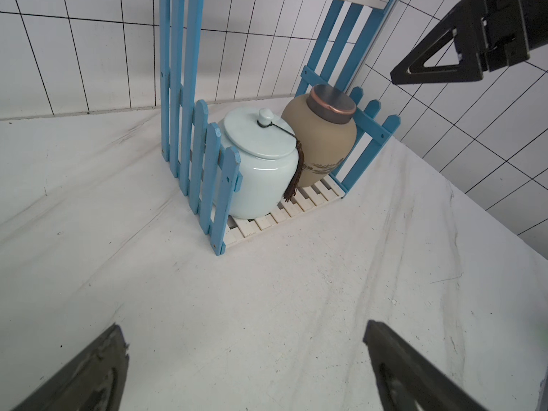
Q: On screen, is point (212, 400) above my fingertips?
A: No.
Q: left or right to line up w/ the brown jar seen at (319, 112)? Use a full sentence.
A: To line up with the brown jar seen at (319, 112), the gripper must shift right.
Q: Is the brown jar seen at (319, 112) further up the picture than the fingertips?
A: Yes.
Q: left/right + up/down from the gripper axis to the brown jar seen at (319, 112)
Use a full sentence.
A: The sideways and vertical offset from the gripper's axis to the brown jar seen at (319, 112) is 11.2 centimeters to the right and 3.0 centimeters up.
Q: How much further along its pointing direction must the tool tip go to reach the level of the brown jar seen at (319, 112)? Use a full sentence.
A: Along the tool axis, the brown jar seen at (319, 112) sits beyond the tool tip by 29.5 centimeters.
